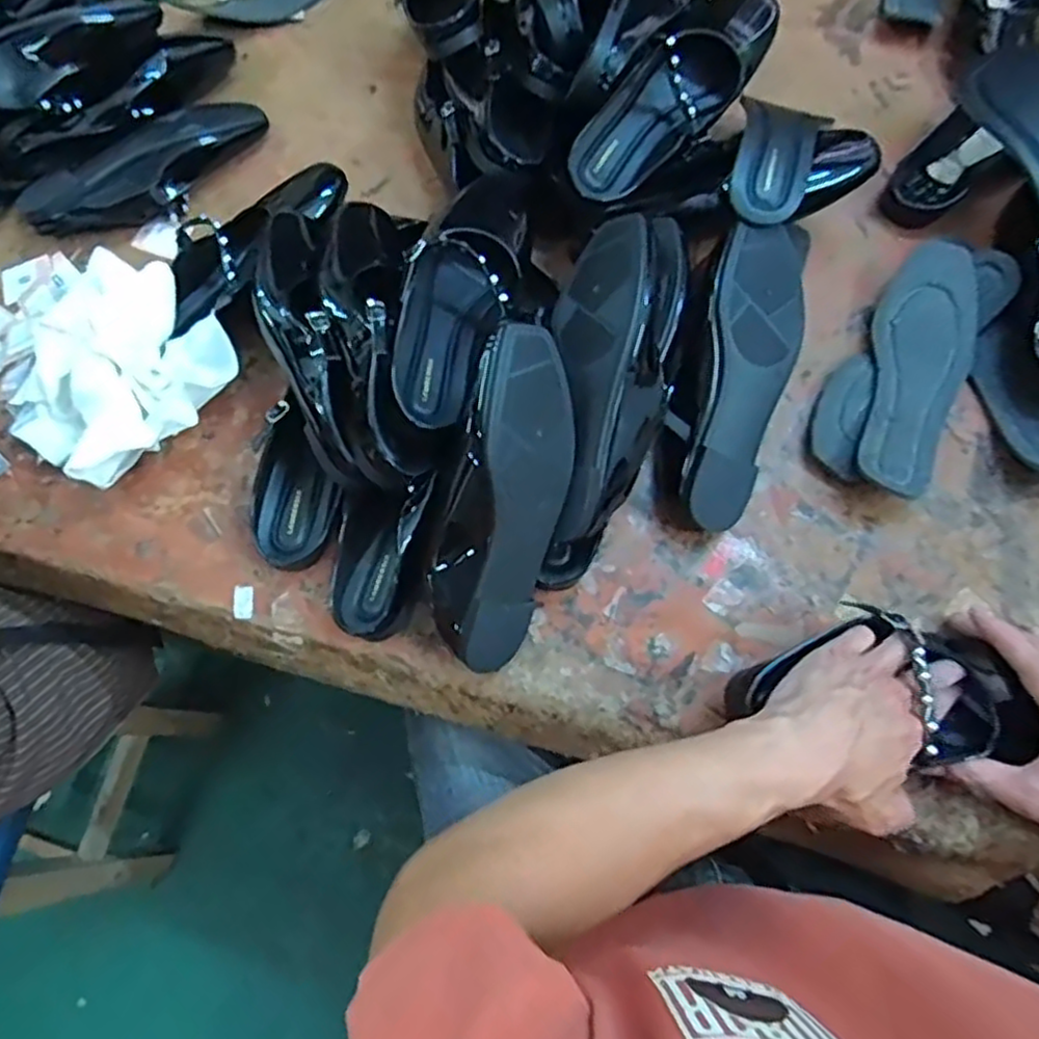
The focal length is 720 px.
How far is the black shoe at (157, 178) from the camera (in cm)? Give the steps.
Edge pixels: (37, 231), (264, 112)
Physical span across the line of sight ≈ 24.2 cm
Span in pixels = sqrt((264 - 37)^2 + (231 - 112)^2) = 256 px
Depth = focal length * physical span / span in pixels = 720 * 24.2 / 256 = 68.1 cm
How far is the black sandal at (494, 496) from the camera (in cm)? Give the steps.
Edge pixels: (548, 330), (460, 662)
Physical span across the line of sight ≈ 23.4 cm
Span in pixels = sqrt((548 - 460)^2 + (662 - 330)^2) = 343 px
Depth = focal length * physical span / span in pixels = 720 * 23.4 / 343 = 49.1 cm
